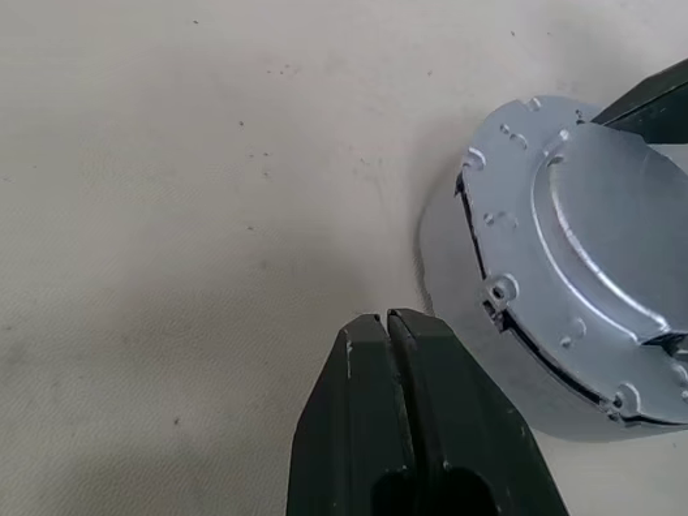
Q1. Please determine whether the point at (645, 183) is closer to the camera than the point at (345, 401).
A1. no

Q2. Looking at this photo, what's the depth of the motor housing located at (537, 385)? (in meters) Just the number.
A2. 0.113

Q3. Is the point at (434, 274) or the point at (549, 76) the nearer one?
A3. point at (434, 274)

Q4. i need the depth for the point at (232, 229)
(in meters) Just the number.
A4. 0.127

Q5. In this picture, how far from the camera is the point at (263, 339)? (in meters) Just the number.
A5. 0.118

